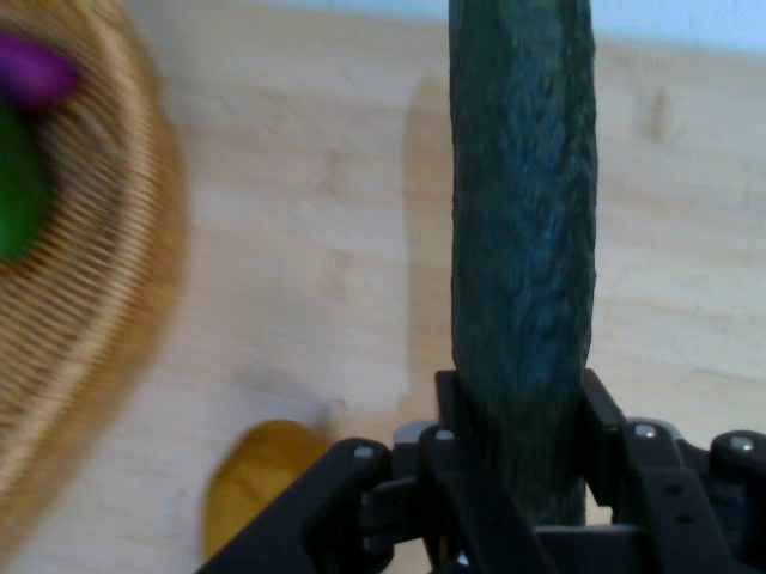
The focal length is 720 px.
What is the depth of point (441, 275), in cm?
32.8
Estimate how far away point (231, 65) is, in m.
0.367
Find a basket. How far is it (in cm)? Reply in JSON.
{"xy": [84, 301], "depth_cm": 34.7}
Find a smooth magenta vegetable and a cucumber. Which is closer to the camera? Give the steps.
Smooth magenta vegetable: pixel (38, 78), depth ≈ 33.6 cm
Cucumber: pixel (522, 95), depth ≈ 14.7 cm
Comparison: 14.7 < 33.6
Closer to the camera: cucumber
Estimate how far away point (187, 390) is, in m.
0.339
